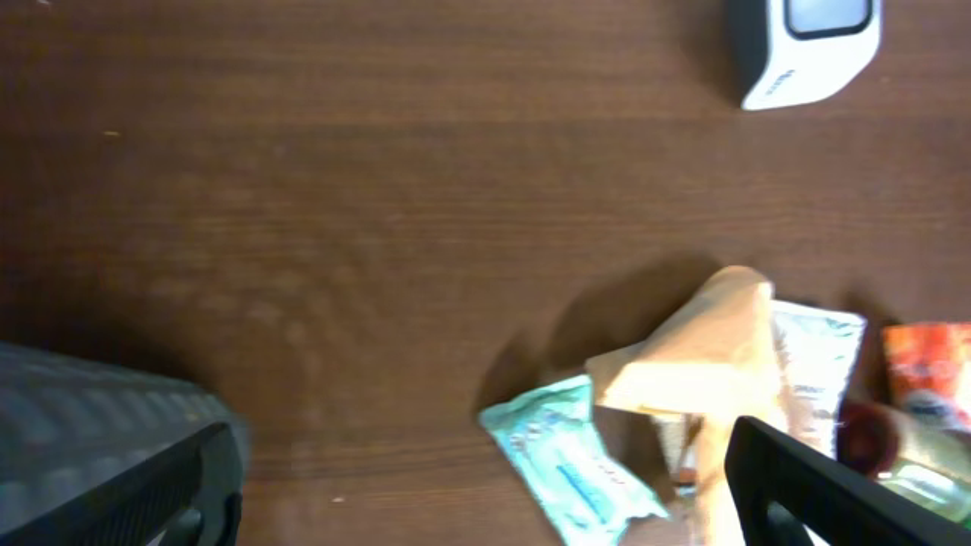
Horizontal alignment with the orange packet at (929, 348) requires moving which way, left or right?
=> Easy: right.
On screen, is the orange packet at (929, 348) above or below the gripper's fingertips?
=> In the image, the orange packet at (929, 348) is above the gripper's fingertips.
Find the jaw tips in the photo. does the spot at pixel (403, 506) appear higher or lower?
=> In the photo, the spot at pixel (403, 506) appears lower than the jaw tips.
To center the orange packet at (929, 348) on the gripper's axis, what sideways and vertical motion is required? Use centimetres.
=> You'd move 32.8 centimetres right and 13.6 centimetres down.
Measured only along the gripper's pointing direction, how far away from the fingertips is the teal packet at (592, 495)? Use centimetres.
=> 15.6 centimetres.
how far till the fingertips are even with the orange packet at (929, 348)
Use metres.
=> Approximately 0.230 metres.
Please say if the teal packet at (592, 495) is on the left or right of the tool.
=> Right, that's it.
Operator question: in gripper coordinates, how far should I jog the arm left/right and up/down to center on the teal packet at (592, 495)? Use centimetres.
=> Move 7.0 centimetres right and 20.1 centimetres down.
